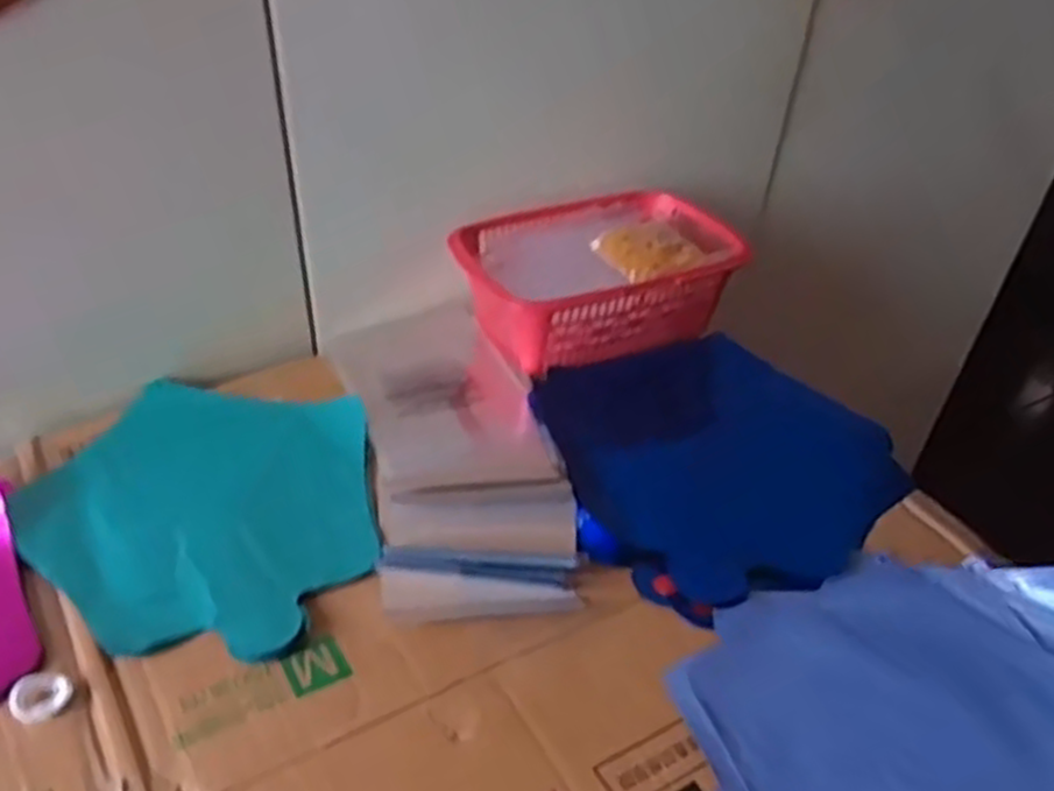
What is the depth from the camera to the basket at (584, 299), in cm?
71.8
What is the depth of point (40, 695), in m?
0.463
